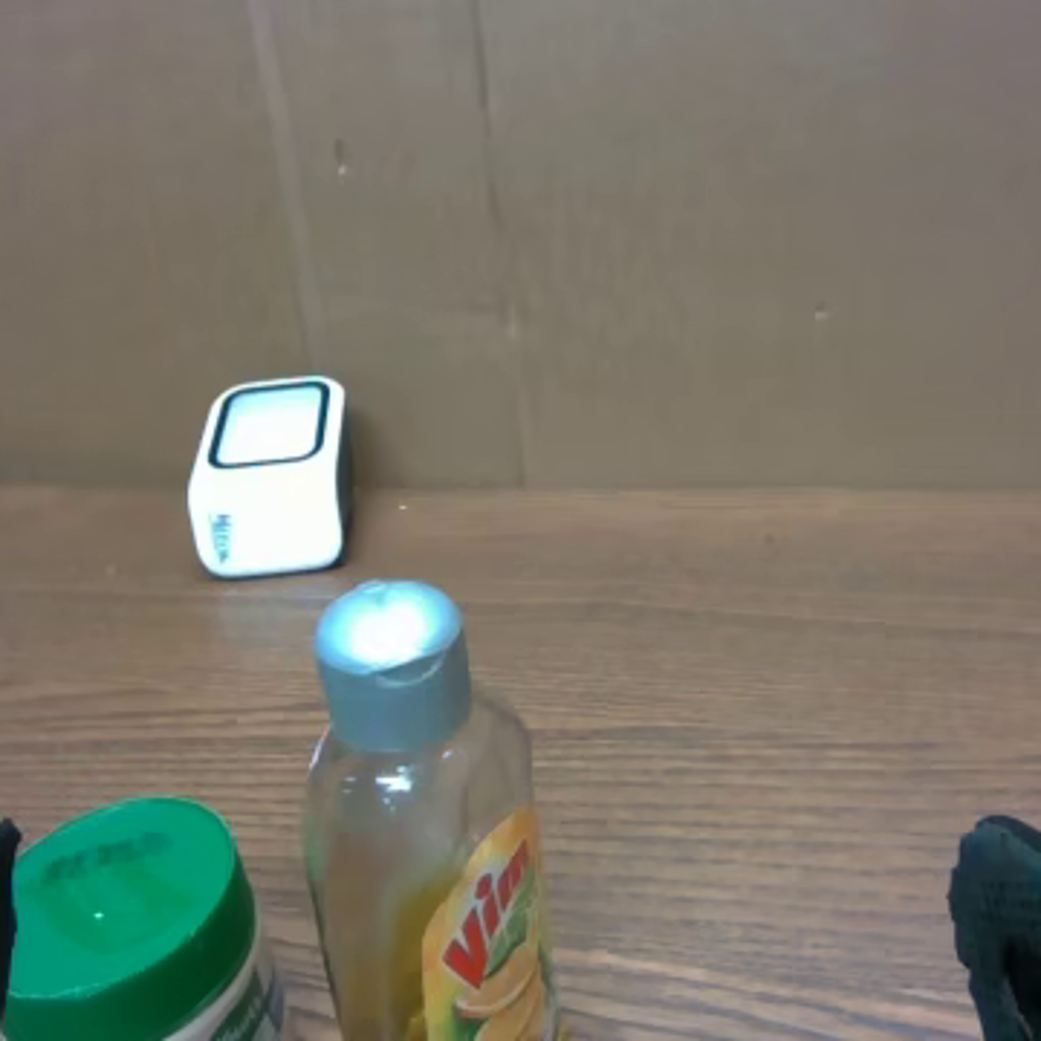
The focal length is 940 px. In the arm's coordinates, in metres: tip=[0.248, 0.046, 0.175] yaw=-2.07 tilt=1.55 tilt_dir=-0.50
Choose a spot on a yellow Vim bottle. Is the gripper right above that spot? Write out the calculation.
Yellow Vim bottle: pixel (423, 842)
Where the gripper would land: below the image
Offset right in the image: about -0.025 m
Offset up in the image: about 0.074 m
Image right, in the arm's axes = (cos(yaw), sin(yaw)) = (cos(-2.07), sin(-2.07)) = (-0.479, -0.878)
Image up, in the arm's axes = (-sin(yaw), cos(yaw)) = (0.878, -0.479)
Move = offset right * image right + offset up * image up = -0.025 * (-0.479, -0.878) + 0.074 * (0.878, -0.479) = (0.077, -0.013) m
Goal = tip + move = (0.248, 0.046) + (0.077, -0.013) = (0.325, 0.033) m
Length of the move = sqrt(0.077^2 + (-0.013)^2) = 0.078 m
Lined up (within 0.02 m)? 0.078 >= 0.02, so no
